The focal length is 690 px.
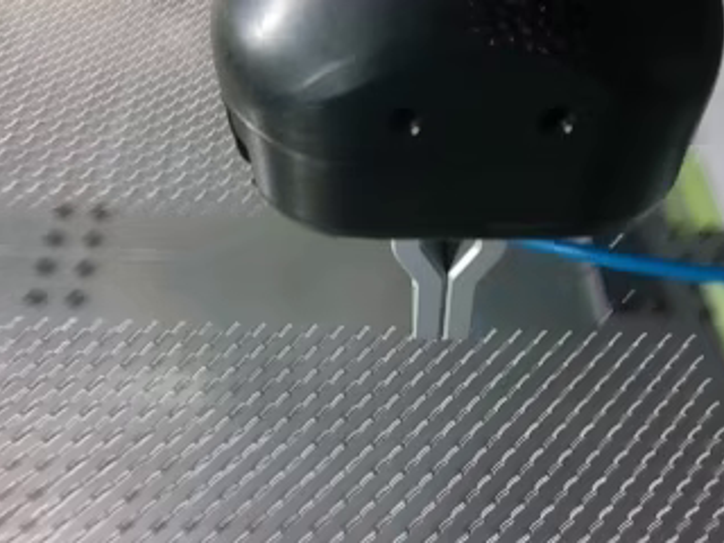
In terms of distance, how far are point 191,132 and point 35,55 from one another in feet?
0.65

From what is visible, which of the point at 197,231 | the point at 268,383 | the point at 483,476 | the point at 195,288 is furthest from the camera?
the point at 197,231

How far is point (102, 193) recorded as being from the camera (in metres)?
0.61

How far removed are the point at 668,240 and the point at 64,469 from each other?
513 millimetres

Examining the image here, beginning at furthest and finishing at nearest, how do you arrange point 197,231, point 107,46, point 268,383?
point 107,46 → point 197,231 → point 268,383

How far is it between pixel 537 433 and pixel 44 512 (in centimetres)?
33.1

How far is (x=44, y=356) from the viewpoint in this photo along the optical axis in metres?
0.51

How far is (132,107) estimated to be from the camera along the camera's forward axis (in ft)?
2.22

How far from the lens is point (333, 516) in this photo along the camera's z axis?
0.44 meters

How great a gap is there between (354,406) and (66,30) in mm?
525

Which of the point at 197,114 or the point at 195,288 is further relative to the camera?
the point at 197,114

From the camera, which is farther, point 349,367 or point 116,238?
point 116,238

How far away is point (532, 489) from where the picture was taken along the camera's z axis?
45.9 centimetres

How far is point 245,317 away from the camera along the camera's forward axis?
1.754ft

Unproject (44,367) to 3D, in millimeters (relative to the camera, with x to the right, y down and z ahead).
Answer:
(-227, 69, 503)

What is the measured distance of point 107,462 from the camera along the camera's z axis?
1.513 ft

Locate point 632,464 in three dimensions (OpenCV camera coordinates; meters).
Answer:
(0.190, 0.136, 0.472)

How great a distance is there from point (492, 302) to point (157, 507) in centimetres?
29.0

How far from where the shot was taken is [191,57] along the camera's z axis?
72.9cm

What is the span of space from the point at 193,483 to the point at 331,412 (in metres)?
0.10

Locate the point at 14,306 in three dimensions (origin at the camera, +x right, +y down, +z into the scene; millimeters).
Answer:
(-262, 27, 533)

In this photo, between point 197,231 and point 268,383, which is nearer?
point 268,383

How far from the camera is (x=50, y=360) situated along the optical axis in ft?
1.66
